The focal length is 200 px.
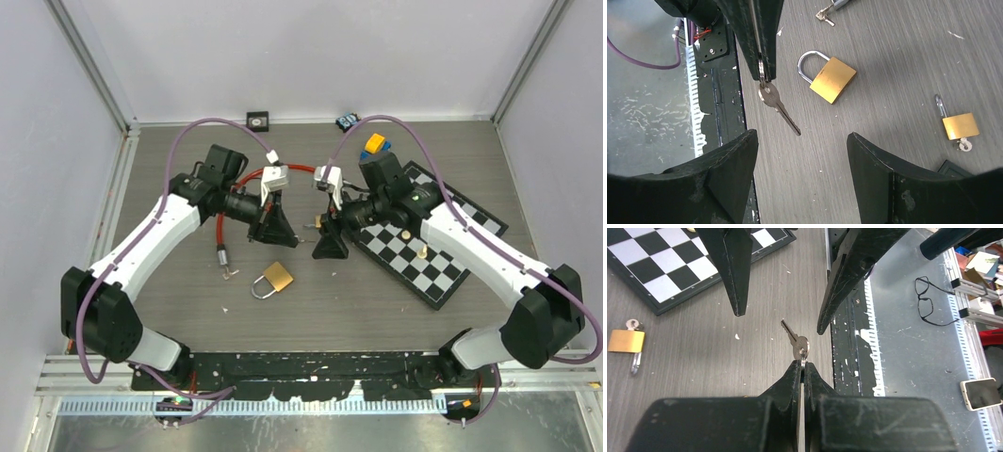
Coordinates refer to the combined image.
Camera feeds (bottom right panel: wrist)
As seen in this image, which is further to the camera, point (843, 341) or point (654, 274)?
point (843, 341)

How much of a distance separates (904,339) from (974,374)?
29.0 cm

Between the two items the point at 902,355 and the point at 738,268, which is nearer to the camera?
the point at 738,268

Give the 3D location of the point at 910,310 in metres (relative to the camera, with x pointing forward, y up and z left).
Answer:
(0.568, 0.085, -0.298)

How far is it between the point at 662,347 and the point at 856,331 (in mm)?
373

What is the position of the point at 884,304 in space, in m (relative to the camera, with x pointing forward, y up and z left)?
(0.531, 0.096, -0.209)

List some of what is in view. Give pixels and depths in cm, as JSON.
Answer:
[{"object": "small silver metal key", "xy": [795, 339], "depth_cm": 14.7}]

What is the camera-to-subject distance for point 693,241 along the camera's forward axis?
0.347 metres

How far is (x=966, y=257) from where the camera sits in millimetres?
2122

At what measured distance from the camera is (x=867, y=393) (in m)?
0.421

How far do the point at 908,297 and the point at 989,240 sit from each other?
9.336ft

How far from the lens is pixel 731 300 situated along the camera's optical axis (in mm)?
156

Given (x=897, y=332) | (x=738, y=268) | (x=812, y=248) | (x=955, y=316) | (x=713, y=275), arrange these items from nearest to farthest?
(x=738, y=268)
(x=713, y=275)
(x=812, y=248)
(x=897, y=332)
(x=955, y=316)

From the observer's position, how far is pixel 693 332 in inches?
12.89

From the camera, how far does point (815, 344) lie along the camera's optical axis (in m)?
0.415

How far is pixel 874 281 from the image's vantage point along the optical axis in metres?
0.543

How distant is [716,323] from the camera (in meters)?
0.345
